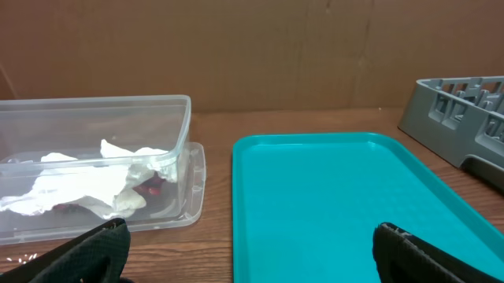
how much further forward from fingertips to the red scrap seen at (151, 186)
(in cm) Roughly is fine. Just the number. 16
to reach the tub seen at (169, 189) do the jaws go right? No.
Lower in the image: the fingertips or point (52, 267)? Point (52, 267).
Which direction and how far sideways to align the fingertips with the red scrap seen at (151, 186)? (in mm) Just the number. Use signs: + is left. 113
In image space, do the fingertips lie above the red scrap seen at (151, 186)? No.
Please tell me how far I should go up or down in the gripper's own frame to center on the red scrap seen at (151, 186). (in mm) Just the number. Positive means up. -98
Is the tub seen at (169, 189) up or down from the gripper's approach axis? down
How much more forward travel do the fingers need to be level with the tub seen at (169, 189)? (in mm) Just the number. 169
